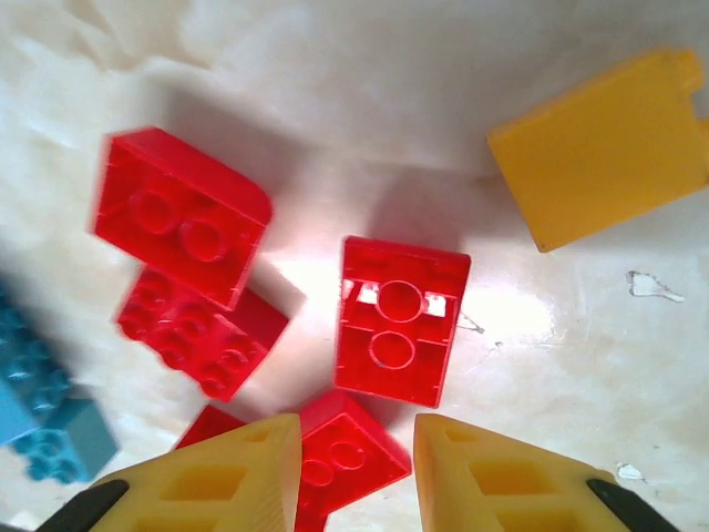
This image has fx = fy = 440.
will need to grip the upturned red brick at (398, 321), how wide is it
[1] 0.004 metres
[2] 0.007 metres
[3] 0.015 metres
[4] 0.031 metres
4
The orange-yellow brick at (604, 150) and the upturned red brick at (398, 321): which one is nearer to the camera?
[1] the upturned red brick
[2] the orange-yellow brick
2
